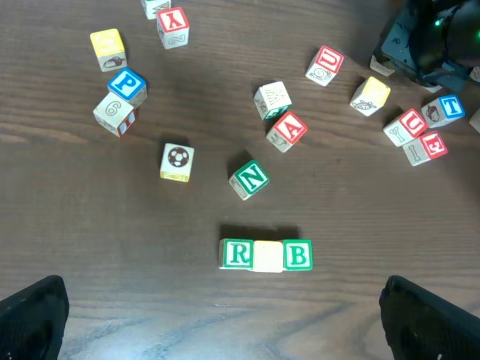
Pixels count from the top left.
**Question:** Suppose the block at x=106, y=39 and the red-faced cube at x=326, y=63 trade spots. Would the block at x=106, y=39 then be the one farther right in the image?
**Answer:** Yes.

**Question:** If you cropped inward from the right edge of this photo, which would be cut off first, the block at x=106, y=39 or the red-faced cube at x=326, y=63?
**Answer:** The red-faced cube.

